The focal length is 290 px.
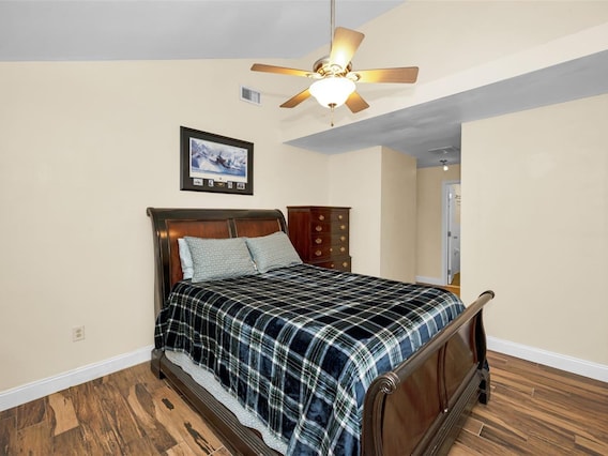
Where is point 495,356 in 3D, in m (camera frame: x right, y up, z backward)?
(1.86, -1.26, -2.78)

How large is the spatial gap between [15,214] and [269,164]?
2441 millimetres

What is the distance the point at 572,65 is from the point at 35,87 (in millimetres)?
3815

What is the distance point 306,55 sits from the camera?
12.4 ft

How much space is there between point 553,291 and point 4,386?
14.6 ft

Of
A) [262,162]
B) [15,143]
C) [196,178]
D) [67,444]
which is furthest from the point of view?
[262,162]

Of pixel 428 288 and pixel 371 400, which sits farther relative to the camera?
pixel 428 288

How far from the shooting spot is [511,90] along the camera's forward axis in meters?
2.34

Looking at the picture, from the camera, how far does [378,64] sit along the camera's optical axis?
3085 millimetres

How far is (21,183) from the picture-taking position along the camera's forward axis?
2.09 m

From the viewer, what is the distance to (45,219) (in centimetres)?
218

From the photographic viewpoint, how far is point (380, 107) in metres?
2.91

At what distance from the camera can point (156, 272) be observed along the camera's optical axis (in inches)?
103

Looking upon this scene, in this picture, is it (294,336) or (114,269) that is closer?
(294,336)

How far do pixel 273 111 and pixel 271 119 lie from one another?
109 millimetres

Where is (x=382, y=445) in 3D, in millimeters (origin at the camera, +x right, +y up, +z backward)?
(291, -802, -1058)

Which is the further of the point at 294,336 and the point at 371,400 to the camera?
the point at 294,336

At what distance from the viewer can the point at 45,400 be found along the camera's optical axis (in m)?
2.13

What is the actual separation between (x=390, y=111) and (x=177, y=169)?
221 centimetres

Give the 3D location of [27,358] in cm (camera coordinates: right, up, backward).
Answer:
(-200, -94, -212)

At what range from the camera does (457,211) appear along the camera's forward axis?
5.37m

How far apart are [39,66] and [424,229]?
579 cm

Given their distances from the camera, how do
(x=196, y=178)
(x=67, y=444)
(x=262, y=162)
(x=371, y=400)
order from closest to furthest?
(x=371, y=400) → (x=67, y=444) → (x=196, y=178) → (x=262, y=162)
